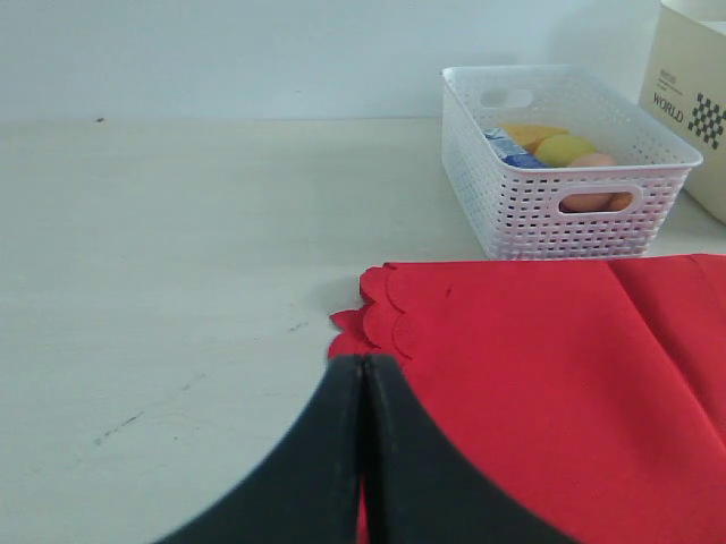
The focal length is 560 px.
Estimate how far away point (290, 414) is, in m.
0.319
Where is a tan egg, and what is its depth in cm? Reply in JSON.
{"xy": [575, 203], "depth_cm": 40.1}
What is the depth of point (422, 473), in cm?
7.4
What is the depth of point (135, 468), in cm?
29.2
